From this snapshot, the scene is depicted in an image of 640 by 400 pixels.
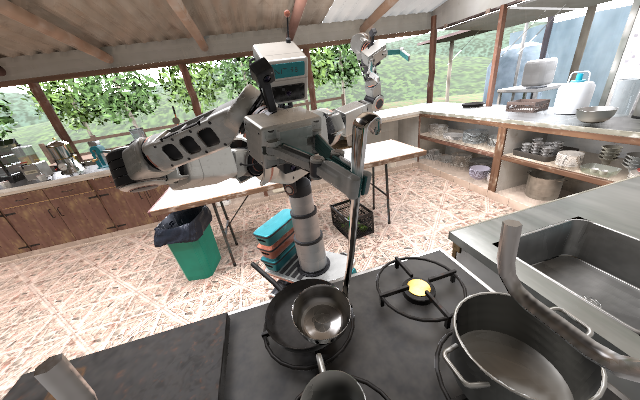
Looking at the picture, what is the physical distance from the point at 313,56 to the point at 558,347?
384.51 inches

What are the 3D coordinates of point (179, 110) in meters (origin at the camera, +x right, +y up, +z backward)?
(-8.981, 5.721, -15.427)

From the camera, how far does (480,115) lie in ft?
9.229

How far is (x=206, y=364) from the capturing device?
0.626m

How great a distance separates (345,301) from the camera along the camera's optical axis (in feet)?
1.189

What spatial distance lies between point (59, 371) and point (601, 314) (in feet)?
3.070

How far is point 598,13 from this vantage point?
5234mm

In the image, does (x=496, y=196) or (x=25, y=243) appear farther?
(x=25, y=243)

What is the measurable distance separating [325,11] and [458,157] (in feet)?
8.829

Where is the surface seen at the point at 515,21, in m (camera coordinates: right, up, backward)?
(2.834, 2.588, -3.499)

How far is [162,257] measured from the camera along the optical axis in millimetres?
2724

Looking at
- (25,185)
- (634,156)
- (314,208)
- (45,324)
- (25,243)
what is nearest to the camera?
(314,208)

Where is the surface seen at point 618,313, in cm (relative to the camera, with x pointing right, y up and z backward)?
(91.3, -34.7, -73.8)

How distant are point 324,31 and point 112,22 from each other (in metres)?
2.530

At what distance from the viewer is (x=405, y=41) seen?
2654.7cm

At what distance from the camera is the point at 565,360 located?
469 millimetres

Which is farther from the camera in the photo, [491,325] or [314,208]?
[314,208]

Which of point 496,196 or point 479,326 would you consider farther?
point 496,196

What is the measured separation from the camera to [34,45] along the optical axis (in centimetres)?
266.9

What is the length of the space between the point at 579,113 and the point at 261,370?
2.898m

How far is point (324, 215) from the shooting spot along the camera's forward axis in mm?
3075

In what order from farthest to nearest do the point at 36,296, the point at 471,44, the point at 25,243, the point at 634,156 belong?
the point at 471,44
the point at 25,243
the point at 36,296
the point at 634,156

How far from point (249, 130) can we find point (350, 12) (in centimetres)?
399.6
